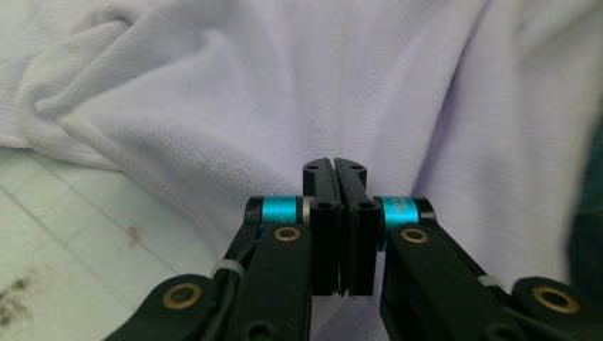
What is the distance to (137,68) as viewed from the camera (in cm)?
17.0

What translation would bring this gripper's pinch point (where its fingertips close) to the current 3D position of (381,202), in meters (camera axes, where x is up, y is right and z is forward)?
(-0.003, 0.012, -0.026)

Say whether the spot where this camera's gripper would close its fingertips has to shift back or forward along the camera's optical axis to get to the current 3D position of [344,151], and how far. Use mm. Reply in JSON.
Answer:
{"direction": "forward", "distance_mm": 35}

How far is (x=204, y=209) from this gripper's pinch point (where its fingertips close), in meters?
0.051

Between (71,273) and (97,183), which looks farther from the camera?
(97,183)

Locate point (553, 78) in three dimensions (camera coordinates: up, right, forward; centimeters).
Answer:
(4.9, 13.7, 16.5)

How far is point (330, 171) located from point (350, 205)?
0.084 ft

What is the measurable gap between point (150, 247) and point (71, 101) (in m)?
0.096

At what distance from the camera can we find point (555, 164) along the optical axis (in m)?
0.140

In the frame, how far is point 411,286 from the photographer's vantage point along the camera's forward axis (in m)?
0.062

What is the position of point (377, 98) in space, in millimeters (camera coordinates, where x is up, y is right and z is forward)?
(38, 41, 165)

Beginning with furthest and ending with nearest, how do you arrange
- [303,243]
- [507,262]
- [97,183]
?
[97,183] > [507,262] > [303,243]

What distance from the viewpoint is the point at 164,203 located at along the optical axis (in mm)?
146

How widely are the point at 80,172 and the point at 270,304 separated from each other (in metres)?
0.154

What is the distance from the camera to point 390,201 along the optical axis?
0.086m

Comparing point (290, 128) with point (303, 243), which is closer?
point (303, 243)

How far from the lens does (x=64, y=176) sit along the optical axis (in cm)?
15.8

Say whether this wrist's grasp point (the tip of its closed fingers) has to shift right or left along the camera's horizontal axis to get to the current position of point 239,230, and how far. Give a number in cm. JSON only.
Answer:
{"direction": "left", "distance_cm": 2.7}

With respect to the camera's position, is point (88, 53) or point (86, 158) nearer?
point (86, 158)

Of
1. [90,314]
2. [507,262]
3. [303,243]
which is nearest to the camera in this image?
[303,243]

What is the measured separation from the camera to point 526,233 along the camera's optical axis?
0.107 m

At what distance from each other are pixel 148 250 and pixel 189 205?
0.100 ft

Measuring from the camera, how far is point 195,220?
0.128 meters

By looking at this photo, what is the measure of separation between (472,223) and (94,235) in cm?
16.1

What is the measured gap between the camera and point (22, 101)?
6.66 inches

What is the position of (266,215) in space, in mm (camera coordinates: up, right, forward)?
(-13, -9, 85)

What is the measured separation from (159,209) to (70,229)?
0.139 feet
